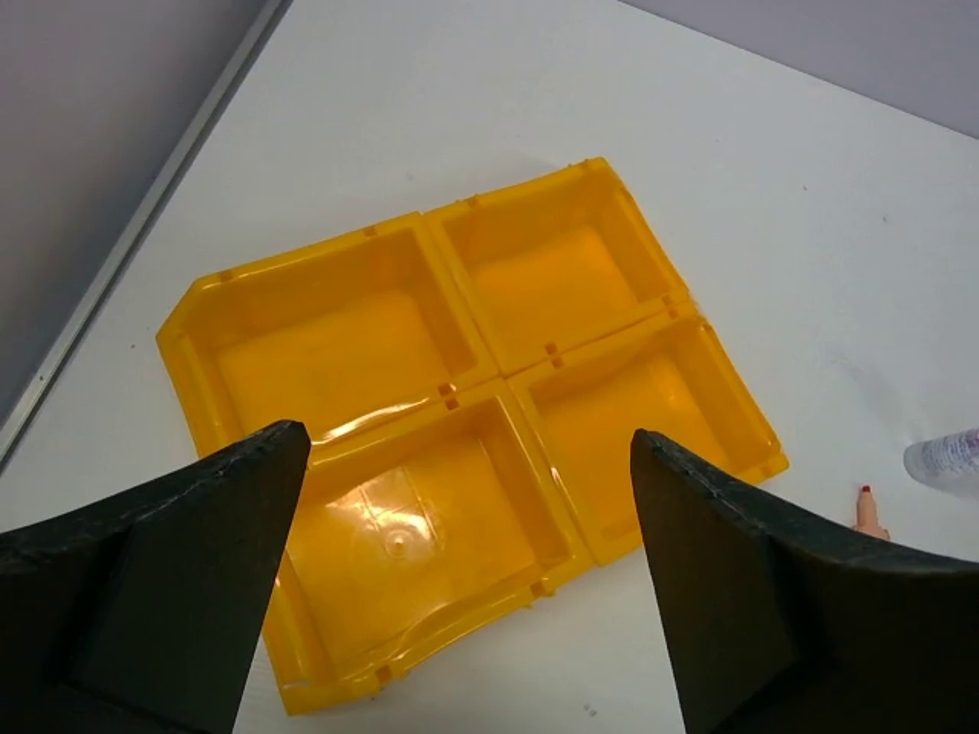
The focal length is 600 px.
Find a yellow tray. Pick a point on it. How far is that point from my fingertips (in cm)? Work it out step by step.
Where the fingertips would meet: at (465, 439), depth ≈ 14.9 cm
Yellow tray: at (470, 355), depth ≈ 35.8 cm
Forward = object depth - fingertip depth = 35.8 - 14.9 = 20.9 cm
Right of the fingertips ≈ -0.5 cm
Down from the fingertips ≈ -2.7 cm
Distance = sqrt(forward^2 + right^2 + down^2) = sqrt(20.9^2 + (-0.5)^2 + (-2.7)^2) = 21.1 cm
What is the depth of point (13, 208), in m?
0.36
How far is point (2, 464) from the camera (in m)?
0.37
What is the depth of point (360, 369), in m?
0.42
